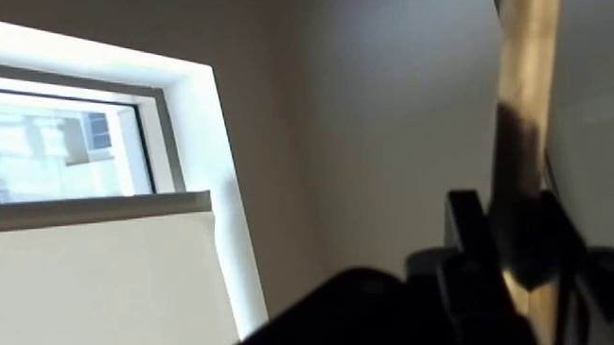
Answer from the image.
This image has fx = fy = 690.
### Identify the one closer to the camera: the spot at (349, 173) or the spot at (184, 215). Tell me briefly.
Should be the spot at (184, 215).

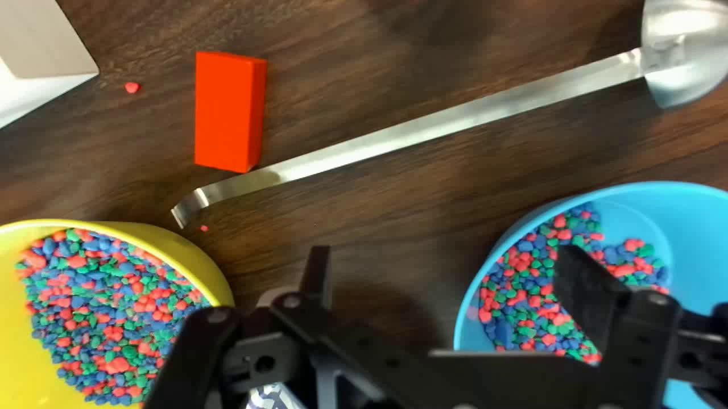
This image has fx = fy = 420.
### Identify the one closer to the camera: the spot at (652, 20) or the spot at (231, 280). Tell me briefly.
Should be the spot at (652, 20).

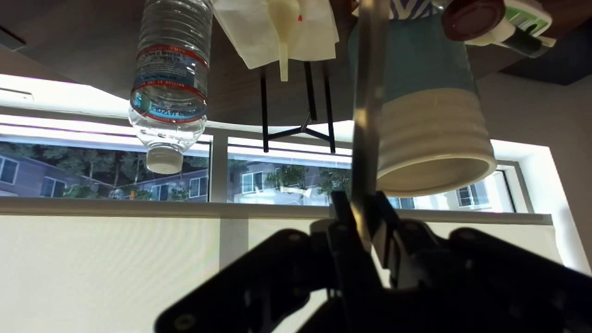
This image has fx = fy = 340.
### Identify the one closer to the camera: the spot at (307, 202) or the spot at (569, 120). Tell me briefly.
Should be the spot at (307, 202).

